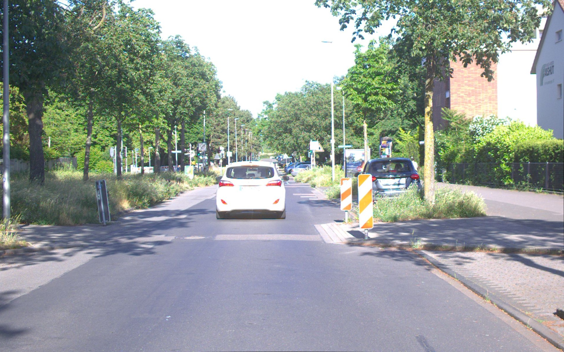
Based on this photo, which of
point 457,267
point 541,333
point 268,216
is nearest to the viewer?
point 541,333

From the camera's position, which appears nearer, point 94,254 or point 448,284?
point 448,284

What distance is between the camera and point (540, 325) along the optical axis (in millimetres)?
9355

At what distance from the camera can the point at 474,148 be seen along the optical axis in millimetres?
49892

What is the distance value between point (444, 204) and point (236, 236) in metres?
6.61

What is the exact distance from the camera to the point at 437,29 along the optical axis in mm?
24929

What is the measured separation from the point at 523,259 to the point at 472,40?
9.17 metres

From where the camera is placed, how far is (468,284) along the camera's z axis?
1271 cm

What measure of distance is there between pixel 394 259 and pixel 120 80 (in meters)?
25.8

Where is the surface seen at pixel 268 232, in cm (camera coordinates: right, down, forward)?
(-23, 121, 2037)

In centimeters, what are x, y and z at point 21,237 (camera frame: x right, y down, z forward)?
(-467, 117, 1819)

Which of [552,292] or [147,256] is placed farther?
[147,256]

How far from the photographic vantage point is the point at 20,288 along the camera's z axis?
12.3m

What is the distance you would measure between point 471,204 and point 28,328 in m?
16.4

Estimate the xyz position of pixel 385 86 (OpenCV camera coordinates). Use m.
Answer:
(4.28, -3.46, 40.96)

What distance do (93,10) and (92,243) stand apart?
17.6 metres

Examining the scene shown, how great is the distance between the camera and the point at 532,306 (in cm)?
1062

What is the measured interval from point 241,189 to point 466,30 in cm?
677

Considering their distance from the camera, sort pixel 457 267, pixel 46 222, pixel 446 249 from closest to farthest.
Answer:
pixel 457 267 < pixel 446 249 < pixel 46 222

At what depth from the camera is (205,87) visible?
64.9 m

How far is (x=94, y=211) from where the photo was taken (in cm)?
2558

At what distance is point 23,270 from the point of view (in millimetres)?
14340

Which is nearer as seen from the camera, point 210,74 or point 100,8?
point 100,8
